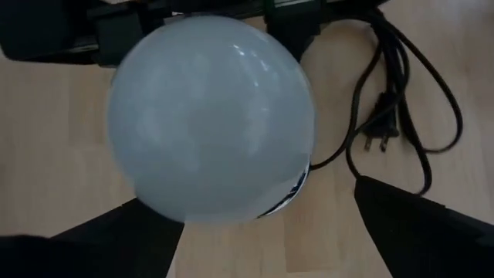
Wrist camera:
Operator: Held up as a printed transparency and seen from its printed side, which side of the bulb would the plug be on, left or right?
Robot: right
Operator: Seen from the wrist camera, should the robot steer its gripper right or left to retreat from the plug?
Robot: left
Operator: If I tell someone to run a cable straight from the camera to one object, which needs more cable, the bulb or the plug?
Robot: the plug
